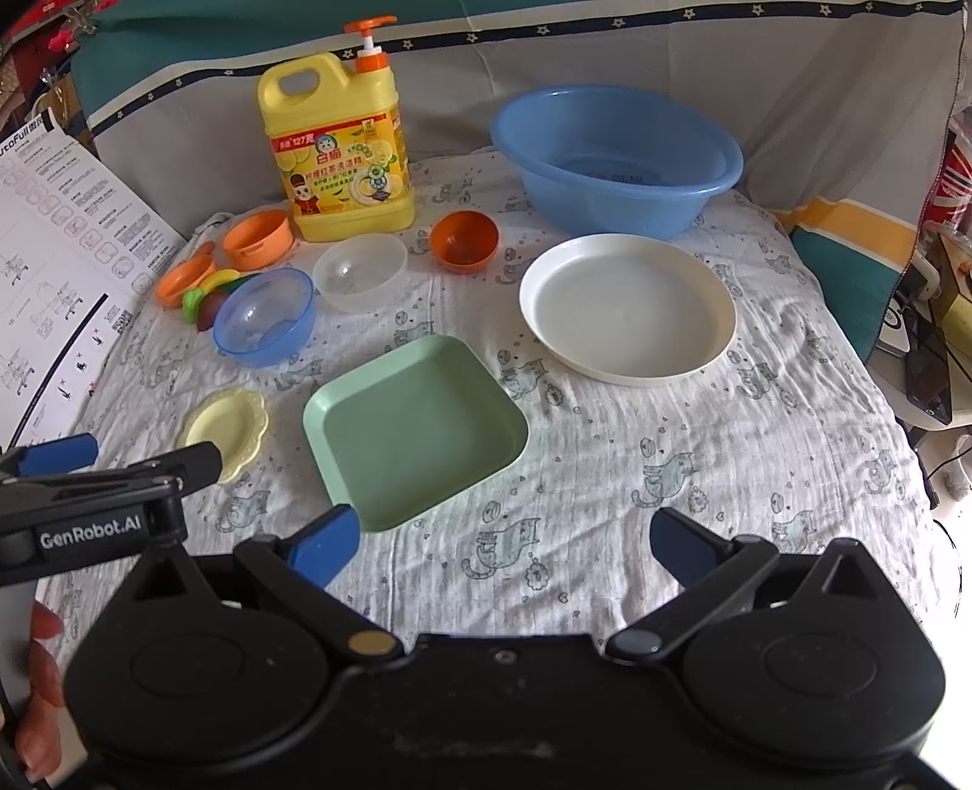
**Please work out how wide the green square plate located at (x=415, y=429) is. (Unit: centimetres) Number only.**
14.4

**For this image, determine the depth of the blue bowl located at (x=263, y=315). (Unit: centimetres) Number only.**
40.2

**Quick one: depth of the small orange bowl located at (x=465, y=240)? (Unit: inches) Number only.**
16.9

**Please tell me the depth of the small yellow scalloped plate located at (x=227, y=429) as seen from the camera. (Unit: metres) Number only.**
0.333

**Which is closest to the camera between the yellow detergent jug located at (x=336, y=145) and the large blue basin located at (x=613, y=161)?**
yellow detergent jug

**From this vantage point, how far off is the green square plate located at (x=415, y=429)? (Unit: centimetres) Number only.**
32.2

